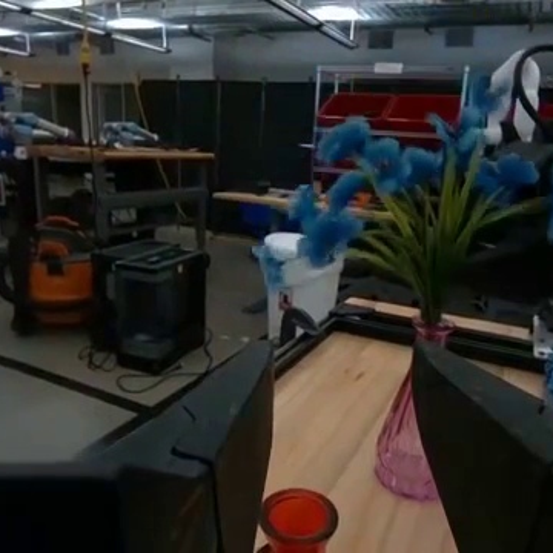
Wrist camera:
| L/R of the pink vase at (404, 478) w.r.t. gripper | right |
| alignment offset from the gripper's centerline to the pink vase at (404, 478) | 2.7 in right and 8.9 in down |
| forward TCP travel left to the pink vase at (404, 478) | 8.7 in |
